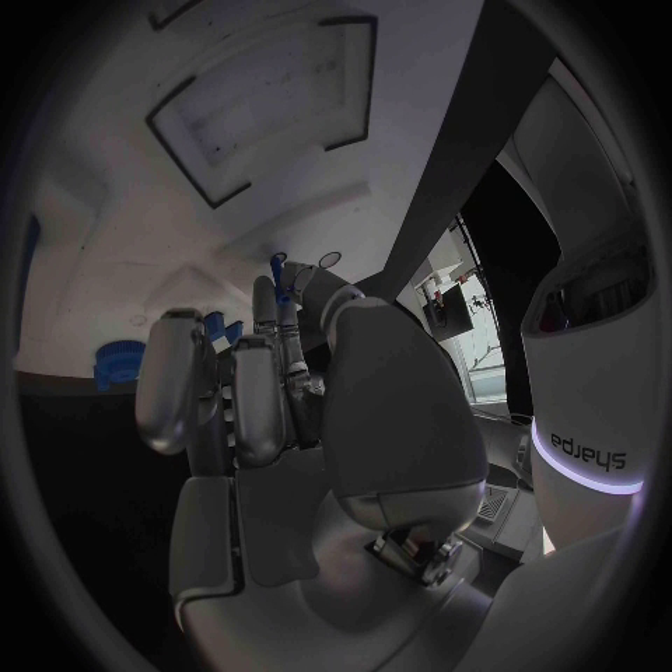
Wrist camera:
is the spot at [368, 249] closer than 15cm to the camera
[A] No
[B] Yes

A

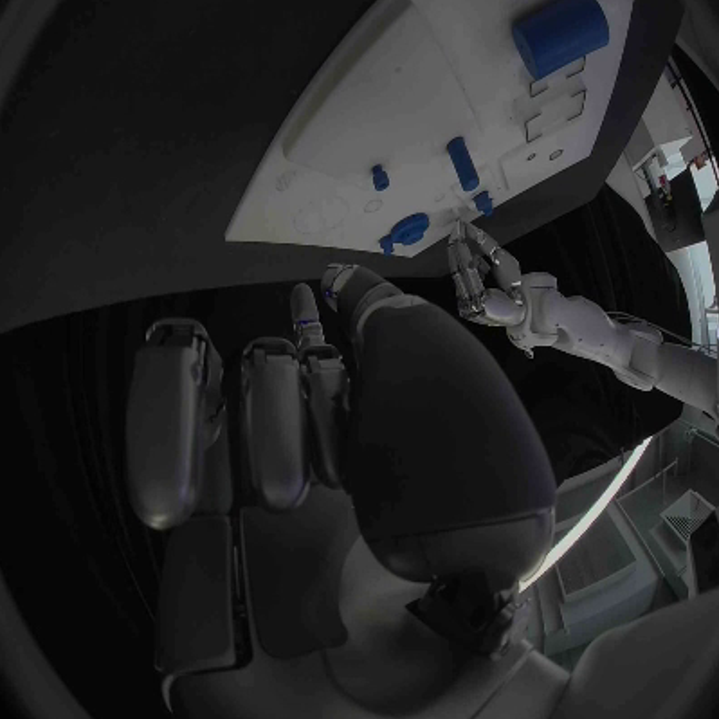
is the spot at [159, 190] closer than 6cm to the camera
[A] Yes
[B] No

B

